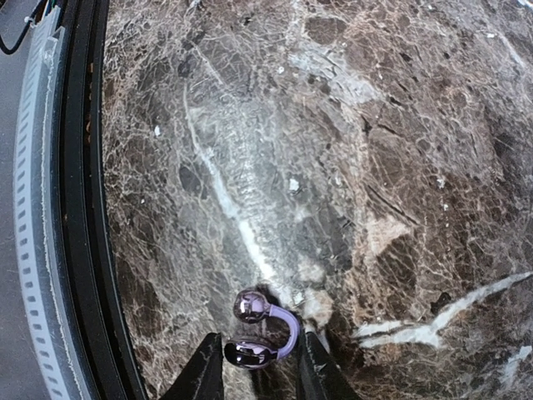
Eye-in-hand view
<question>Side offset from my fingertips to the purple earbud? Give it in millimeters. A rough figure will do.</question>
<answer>left 3 millimetres</answer>
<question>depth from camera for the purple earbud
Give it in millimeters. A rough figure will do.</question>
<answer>approx. 86 millimetres</answer>
